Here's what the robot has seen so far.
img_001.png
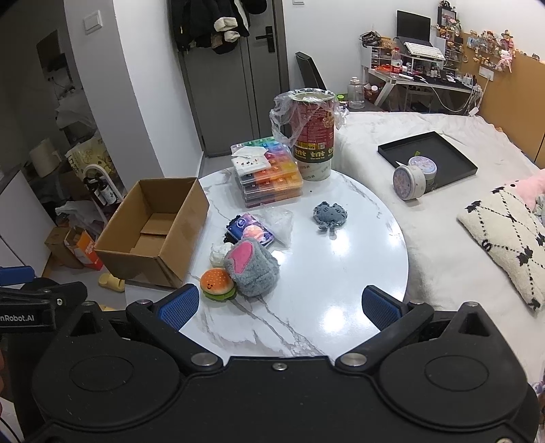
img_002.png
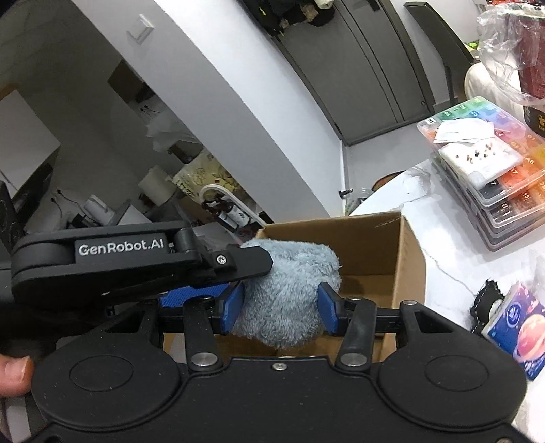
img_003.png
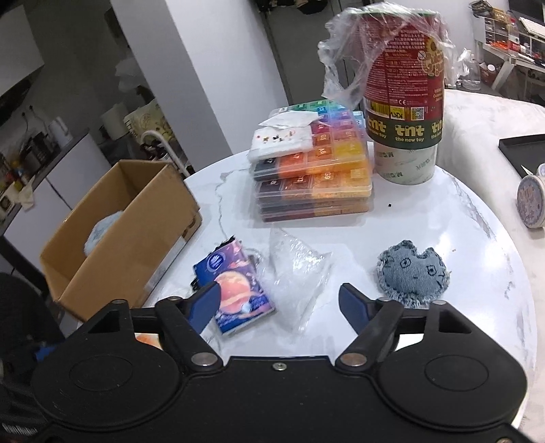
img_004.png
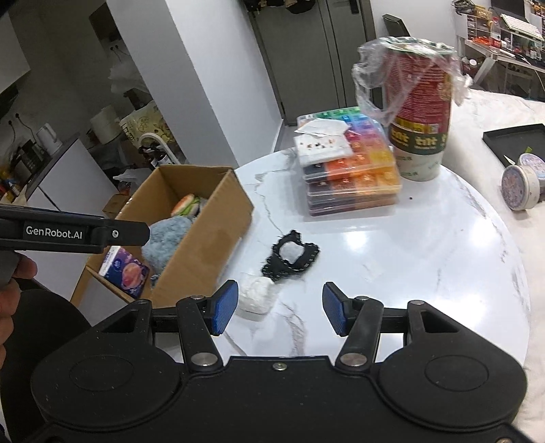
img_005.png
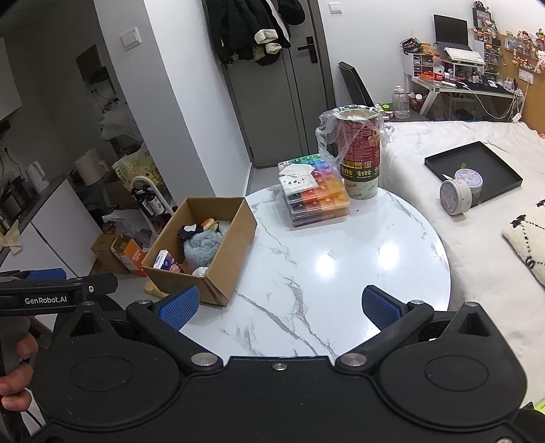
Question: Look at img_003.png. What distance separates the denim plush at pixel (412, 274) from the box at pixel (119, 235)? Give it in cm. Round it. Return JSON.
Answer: {"estimate_cm": 28}

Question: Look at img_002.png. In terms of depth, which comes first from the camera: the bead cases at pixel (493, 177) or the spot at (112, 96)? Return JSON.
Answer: {"estimate": "bead cases at pixel (493, 177)"}

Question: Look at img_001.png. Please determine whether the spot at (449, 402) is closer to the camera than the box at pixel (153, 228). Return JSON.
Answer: {"estimate": true}

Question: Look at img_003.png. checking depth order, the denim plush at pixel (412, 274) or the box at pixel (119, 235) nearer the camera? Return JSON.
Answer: {"estimate": "denim plush"}

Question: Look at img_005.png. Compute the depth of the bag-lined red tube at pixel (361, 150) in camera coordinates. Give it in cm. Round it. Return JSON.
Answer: {"estimate_cm": 50}

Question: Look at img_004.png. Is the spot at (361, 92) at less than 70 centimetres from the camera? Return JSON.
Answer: {"estimate": true}

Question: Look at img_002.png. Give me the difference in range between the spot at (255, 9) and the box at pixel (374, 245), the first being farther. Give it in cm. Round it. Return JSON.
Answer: {"estimate_cm": 81}

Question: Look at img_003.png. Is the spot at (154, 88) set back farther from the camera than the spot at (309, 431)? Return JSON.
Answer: {"estimate": true}

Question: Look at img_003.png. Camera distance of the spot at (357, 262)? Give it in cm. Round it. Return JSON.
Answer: {"estimate_cm": 24}

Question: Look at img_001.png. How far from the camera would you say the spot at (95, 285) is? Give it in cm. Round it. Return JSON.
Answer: {"estimate_cm": 125}

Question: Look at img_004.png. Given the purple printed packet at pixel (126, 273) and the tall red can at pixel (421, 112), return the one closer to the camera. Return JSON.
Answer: {"estimate": "tall red can"}

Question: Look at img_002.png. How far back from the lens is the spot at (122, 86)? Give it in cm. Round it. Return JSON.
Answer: {"estimate_cm": 160}

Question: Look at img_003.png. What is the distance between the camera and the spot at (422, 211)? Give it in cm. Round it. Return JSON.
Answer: {"estimate_cm": 25}

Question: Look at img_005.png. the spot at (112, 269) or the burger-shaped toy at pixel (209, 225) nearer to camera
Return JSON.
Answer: {"estimate": "burger-shaped toy at pixel (209, 225)"}

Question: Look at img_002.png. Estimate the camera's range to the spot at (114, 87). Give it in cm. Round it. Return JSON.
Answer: {"estimate_cm": 151}

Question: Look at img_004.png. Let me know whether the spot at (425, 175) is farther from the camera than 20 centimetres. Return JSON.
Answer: {"estimate": true}

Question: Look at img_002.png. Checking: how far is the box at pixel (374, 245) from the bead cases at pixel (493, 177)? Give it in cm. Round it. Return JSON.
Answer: {"estimate_cm": 14}

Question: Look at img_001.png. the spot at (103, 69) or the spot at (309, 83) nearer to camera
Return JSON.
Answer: {"estimate": "spot at (103, 69)"}

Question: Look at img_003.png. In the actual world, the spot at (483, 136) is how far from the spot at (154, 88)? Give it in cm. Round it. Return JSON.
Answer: {"estimate_cm": 130}

